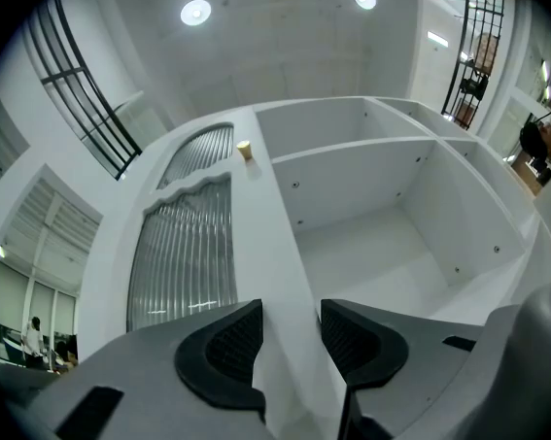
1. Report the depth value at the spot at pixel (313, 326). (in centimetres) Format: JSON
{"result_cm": 8.8}
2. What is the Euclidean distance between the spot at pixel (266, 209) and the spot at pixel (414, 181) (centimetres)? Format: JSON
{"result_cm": 43.4}
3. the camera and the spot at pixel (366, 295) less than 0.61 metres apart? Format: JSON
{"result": true}
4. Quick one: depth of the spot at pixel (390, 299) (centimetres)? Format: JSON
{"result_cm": 25.7}
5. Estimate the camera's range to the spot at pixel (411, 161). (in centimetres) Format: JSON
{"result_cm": 25.4}
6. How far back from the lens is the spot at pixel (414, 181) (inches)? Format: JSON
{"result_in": 12.0}
